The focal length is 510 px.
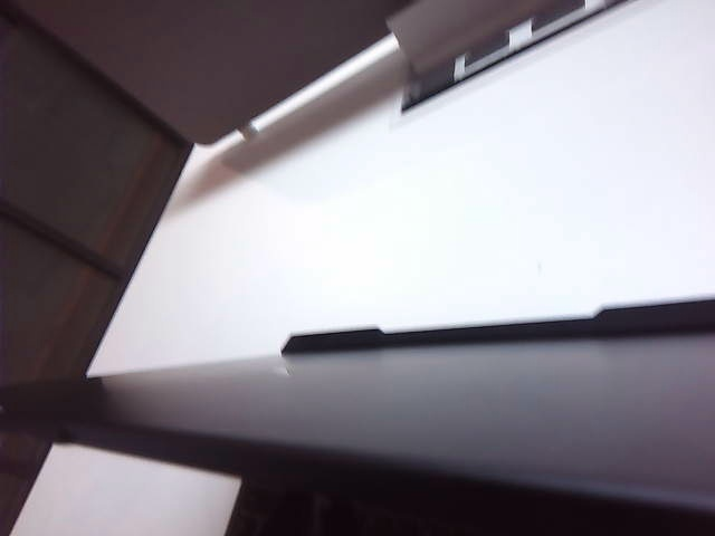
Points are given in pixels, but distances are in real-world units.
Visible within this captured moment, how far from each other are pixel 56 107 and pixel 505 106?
2.676 meters

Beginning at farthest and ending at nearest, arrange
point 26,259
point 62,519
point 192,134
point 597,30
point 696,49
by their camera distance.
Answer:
point 26,259 → point 192,134 → point 62,519 → point 597,30 → point 696,49

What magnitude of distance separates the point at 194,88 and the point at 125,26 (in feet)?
0.377

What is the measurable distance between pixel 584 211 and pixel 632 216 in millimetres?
32

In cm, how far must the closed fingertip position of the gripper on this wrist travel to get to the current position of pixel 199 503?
40.2

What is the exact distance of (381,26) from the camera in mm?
605

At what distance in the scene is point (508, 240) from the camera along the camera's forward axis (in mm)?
375

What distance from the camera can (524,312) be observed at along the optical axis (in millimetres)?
334

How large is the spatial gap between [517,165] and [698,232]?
151 mm

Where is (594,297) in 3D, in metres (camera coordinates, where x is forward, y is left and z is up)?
(0.309, -0.140, -0.019)

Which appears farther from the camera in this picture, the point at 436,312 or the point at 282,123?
the point at 282,123

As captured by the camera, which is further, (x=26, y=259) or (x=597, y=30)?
(x=26, y=259)

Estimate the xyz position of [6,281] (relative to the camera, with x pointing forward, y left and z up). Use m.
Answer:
(2.218, 1.557, -0.068)

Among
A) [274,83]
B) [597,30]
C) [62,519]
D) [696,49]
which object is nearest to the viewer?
[696,49]

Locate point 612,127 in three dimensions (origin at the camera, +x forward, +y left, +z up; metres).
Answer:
(0.368, -0.179, 0.100)

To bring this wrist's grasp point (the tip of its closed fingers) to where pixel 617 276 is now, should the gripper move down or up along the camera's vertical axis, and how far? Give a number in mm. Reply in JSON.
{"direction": "up", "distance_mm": 31}

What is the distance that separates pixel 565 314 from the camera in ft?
1.034

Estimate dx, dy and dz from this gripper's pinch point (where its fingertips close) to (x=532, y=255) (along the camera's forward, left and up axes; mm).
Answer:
(259, -126, 45)

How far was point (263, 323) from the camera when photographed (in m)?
0.522

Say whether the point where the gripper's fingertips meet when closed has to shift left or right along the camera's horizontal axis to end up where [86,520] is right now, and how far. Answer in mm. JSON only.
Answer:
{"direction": "left", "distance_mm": 285}

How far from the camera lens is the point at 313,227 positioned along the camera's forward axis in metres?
0.562

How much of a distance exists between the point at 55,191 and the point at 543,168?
2633 mm

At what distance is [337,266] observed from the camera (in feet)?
1.620

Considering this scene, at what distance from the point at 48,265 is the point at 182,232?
203.0cm

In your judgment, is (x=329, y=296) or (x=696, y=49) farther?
(x=329, y=296)

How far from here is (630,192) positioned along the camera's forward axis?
1.085 ft

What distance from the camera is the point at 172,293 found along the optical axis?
708mm
